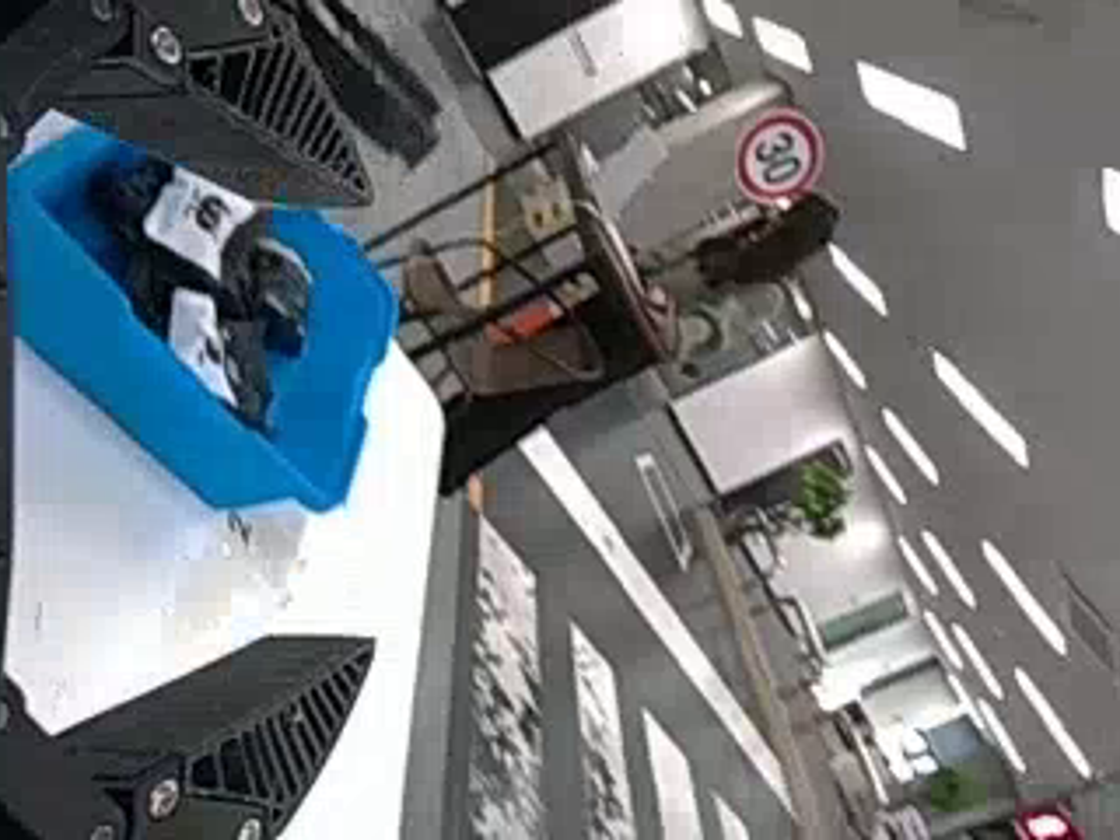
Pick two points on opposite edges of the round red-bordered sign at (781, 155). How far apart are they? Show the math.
True size ≈ 39.7 cm
Edge pixels: (740, 155), (824, 155)
Size in pixels = 824 - 740 = 84 px
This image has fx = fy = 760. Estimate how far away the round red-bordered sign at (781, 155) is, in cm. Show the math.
Depth = focal length · true size / size in pixels = 760 · 39.7 / 84 = 359.2 cm
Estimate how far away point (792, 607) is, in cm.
737.1
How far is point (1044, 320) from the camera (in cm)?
376.3
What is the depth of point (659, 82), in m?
7.01
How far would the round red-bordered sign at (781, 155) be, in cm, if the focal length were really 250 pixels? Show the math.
Depth = focal length · true size / size in pixels = 250 · 39.7 / 84 = 118.2 cm
